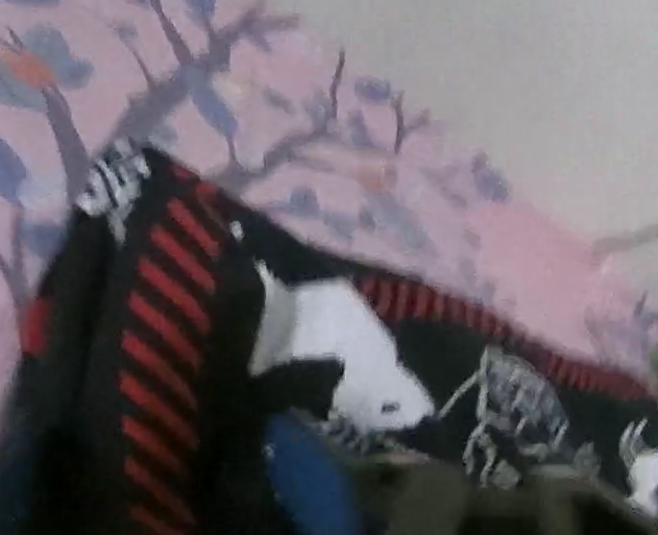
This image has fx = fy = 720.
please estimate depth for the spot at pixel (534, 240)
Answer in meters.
0.580
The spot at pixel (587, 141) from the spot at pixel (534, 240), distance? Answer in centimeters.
9.3
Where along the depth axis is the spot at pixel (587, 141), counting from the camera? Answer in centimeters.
56.2
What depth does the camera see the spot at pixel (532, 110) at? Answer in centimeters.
54.0
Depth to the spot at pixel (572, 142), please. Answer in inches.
22.1
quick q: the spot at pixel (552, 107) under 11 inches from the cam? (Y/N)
N.
